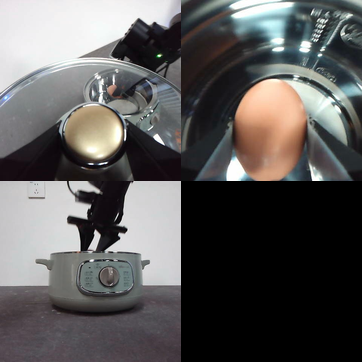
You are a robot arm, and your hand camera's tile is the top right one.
How far back from the lens is the shiny inner bowl @ (359, 86)? Round it.
Answer:
approx. 21 centimeters
How far back from the lens is the reddish-brown egg @ (269, 129)? Round it.
Answer:
approx. 11 centimeters
How far back from the lens is the spot at pixel (317, 133)? Round it.
Answer:
approx. 11 centimeters
How far back from the lens is the spot at pixel (227, 170)? Round it.
Answer:
approx. 12 centimeters
How far back from the lens is the spot at pixel (253, 112)? Round it.
Answer:
approx. 12 centimeters
